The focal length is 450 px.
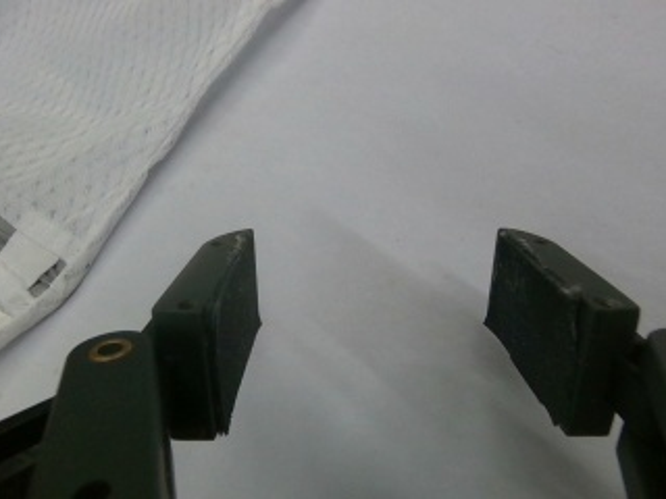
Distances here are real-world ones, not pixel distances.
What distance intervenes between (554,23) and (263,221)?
12.4 cm

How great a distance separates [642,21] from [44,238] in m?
0.218

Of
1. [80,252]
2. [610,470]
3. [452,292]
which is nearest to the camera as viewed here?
[610,470]

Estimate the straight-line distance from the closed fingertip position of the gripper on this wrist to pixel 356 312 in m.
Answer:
0.020

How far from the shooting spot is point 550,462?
10.1 centimetres

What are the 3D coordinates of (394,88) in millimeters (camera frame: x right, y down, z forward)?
(22, -57, 160)

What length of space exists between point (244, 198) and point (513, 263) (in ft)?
0.313

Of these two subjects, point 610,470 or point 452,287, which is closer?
point 610,470

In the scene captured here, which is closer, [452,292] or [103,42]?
[452,292]

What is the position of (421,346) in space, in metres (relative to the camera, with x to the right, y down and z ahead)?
(0.024, 0.026, 0.119)

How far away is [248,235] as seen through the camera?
98mm

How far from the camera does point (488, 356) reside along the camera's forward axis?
11.4 centimetres

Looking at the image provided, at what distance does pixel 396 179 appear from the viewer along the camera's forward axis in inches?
5.64

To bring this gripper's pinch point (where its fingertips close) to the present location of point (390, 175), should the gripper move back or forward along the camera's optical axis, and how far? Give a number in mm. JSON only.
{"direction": "forward", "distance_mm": 33}

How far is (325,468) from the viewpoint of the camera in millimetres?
111

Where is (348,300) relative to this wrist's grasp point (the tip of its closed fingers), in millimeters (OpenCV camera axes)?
(-8, 8, 17)

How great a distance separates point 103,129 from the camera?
0.181m

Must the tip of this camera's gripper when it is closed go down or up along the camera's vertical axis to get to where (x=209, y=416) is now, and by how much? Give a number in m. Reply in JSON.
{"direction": "down", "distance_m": 0.020}

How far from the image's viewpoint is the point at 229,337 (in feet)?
0.253

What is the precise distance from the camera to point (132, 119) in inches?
7.07

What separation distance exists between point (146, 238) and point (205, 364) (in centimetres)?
9.9

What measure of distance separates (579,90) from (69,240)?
177 millimetres

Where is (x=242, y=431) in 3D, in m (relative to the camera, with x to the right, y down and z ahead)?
(-0.024, 0.048, 0.120)

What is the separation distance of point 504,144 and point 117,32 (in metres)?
0.171

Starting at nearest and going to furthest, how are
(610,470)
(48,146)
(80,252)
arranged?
(610,470), (80,252), (48,146)

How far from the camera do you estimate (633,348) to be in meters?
0.068
